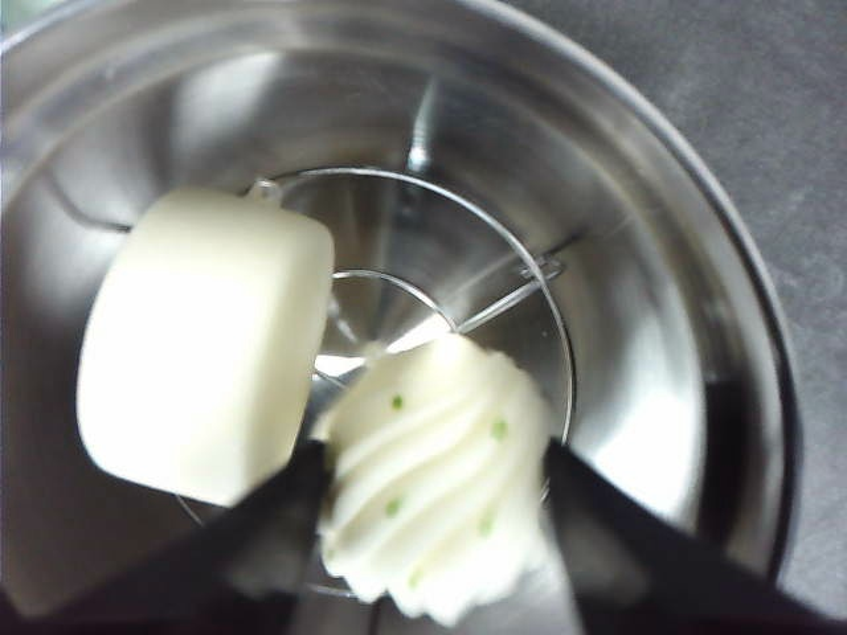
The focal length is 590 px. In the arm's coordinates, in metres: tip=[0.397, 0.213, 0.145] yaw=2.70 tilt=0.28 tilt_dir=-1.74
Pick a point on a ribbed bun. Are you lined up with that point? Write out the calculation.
Ribbed bun: pixel (437, 495)
Going straight down, the gripper lands at: (438, 458)
Error right in the image ≈ 0.001 m
Error up in the image ≈ -0.002 m
Image right, in the arm's axes = (cos(yaw), sin(yaw)) = (cos(2.70), sin(2.70)) = (-0.904, 0.427)
Image up, in the arm's axes = (-sin(yaw), cos(yaw)) = (-0.427, -0.904)
Move = error right · image right + error up · image up = 0.001 · (-0.904, 0.427) + (-0.002) · (-0.427, -0.904) = (0.000, 0.002) m
New position = tip + move = (0.397, 0.213) + (0.000, 0.002) = (0.397, 0.215) m
Distance to move = √(0.000² + 0.002²) = 0.002 m
Lined up (within 0.02 m)? 0.002 < 0.02, so yes
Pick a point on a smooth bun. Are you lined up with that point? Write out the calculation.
Smooth bun: pixel (197, 344)
Going straight down, the gripper lands at: (438, 458)
Error right in the image ≈ -0.041 m
Error up in the image ≈ 0.026 m
Image right, in the arm's axes = (cos(yaw), sin(yaw)) = (cos(2.70), sin(2.70)) = (-0.904, 0.427)
Image up, in the arm's axes = (-sin(yaw), cos(yaw)) = (-0.427, -0.904)
Move = error right · image right + error up · image up = -0.041 · (-0.904, 0.427) + 0.026 · (-0.427, -0.904) = (0.026, -0.041) m
New position = tip + move = (0.397, 0.213) + (0.026, -0.041) = (0.423, 0.172) m
Distance to move = √(0.026² + (-0.041)²) = 0.049 m
Lined up (within 0.02 m)? 0.049 ≥ 0.02, so no
